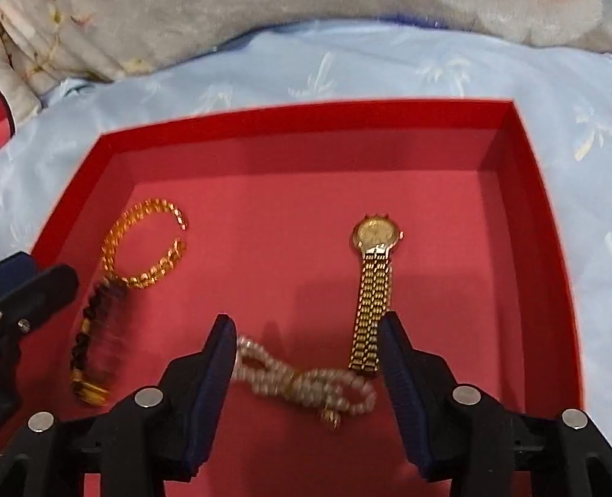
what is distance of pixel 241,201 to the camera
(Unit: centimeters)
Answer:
21.2 centimeters
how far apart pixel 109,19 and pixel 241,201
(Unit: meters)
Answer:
0.284 meters
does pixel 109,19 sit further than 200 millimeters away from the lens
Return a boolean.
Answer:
true
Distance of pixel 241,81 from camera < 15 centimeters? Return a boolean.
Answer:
false
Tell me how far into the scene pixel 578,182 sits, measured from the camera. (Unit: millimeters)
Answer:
157 millimeters
